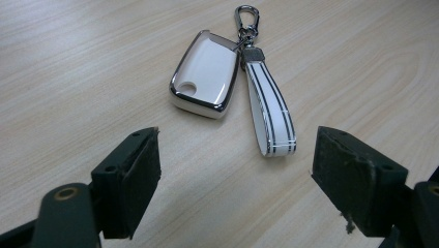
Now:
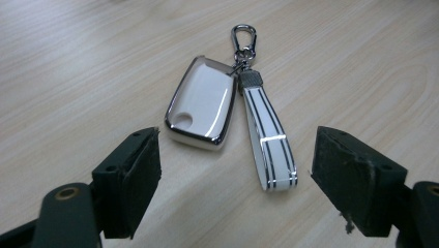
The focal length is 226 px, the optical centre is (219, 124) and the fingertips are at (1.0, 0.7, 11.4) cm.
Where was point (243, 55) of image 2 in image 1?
[246, 33]
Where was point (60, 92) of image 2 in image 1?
[65, 58]
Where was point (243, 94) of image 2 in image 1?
[246, 69]
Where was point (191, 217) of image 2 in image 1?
[192, 178]
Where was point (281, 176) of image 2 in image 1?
[281, 142]
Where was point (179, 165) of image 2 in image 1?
[182, 131]
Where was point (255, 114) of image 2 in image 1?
[257, 85]
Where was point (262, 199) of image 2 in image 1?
[261, 165]
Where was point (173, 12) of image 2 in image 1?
out of view
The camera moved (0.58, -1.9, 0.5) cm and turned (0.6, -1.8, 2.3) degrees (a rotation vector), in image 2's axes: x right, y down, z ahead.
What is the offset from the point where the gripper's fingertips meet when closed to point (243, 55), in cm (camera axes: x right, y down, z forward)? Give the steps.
Match in image 1: (246, 33)
Lens distortion: small
Corrected for the turn = (246, 33) rotated by (-0.6, 1.8, -2.3) degrees = (249, 34)
Disparity in y = 34 - 55 = -21 px
Pixels from centre = 34 - 124 = -90 px
Depth = (focal length × move down - pixels from centre × move ahead) / disparity = (226 × (-1.9) - (-90) × 0.5) / (-21) = (-429.4 - (-45)) / (-21) = -384.4 / (-21) = 18.3 cm
Right of the camera = (x - centre x) × depth / focal length = (243 - 219) × 18.3 / 226 = 1.9 cm
Down from the camera = (y - centre y) × depth / focal length = (55 - 124) × 18.3 / 226 = -5.6 cm
From the fingertips = (right, down, depth) - fingertips = (1.9, -5.6, 18.3) - (1.0, 0.7, 11.4) = (0.9, -6.3, 6.9) cm
Would closing now pinch that exact spot? no
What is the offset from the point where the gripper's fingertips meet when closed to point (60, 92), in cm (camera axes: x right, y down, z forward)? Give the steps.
Match in image 1: (65, 58)
Lens distortion: small
Corrected for the turn = (65, 58) rotated by (-0.6, 1.8, -2.3) degrees = (73, 68)
Disparity in y = 68 - 92 = -24 px
Pixels from centre = 68 - 124 = -56 px
Depth = (focal length × move down - pixels from centre × move ahead) / disparity = (226 × (-1.9) - (-56) × 0.5) / (-24) = (-429.4 - (-28)) / (-24) = -401.4 / (-24) = 16.7 cm
Right of the camera ≈ -11.9 cm
Down from the camera ≈ -2.4 cm
From the fingertips = (right, down, depth) - fingertips = (-11.9, -2.4, 16.7) - (1.0, 0.7, 11.4) = (-12.9, -3.1, 5.3) cm
Would closing now pinch that exact spot? no
